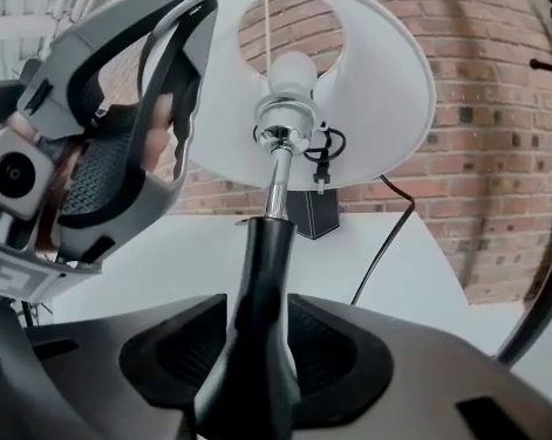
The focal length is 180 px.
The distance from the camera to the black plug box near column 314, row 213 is 358mm.
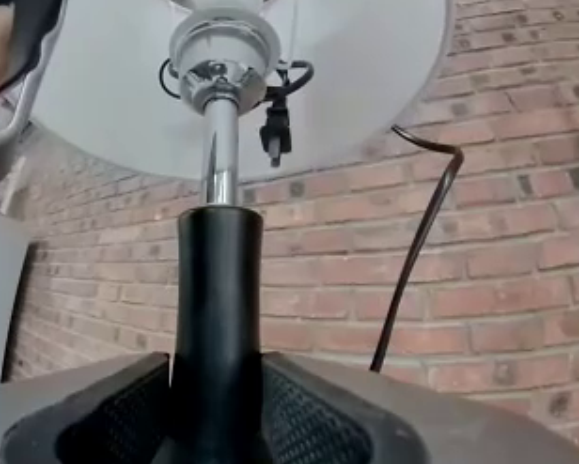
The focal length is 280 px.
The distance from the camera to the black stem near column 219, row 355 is 97mm.
